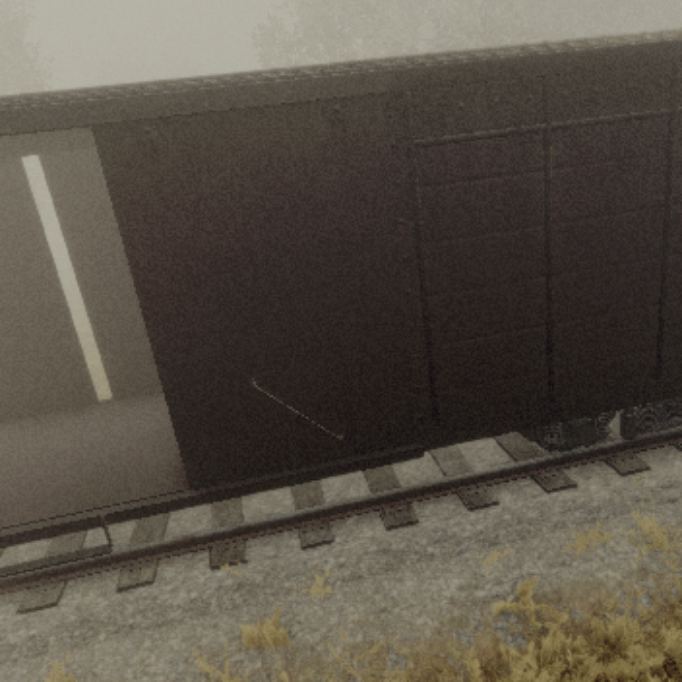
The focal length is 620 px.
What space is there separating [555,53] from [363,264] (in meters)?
2.53

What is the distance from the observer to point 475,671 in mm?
5363

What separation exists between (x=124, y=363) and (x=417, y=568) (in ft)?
17.1

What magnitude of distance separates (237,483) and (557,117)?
4694mm

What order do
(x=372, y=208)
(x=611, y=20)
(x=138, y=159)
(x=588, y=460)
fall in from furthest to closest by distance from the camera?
(x=611, y=20), (x=588, y=460), (x=372, y=208), (x=138, y=159)

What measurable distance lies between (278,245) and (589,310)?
10.9ft

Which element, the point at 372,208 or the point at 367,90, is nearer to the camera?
the point at 367,90

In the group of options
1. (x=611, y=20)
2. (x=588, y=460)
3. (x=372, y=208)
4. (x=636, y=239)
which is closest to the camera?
(x=372, y=208)

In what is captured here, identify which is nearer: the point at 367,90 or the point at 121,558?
the point at 367,90

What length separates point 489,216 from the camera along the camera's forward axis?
238 inches

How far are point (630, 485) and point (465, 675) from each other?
3.34m

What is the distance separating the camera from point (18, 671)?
6.12 m

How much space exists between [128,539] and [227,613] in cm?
211

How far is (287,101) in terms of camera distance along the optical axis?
5.38 metres

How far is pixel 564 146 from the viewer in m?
6.00

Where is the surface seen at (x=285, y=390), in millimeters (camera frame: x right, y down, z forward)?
(-525, 511, 6142)

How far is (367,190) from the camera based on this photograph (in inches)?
228

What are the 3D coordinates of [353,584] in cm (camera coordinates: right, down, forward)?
(15, 269, 657)

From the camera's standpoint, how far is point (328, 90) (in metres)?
5.41

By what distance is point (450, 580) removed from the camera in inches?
251

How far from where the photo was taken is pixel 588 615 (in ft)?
19.1

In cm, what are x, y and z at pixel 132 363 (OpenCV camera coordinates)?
(-298, 37, 926)

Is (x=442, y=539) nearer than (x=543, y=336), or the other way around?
(x=543, y=336)
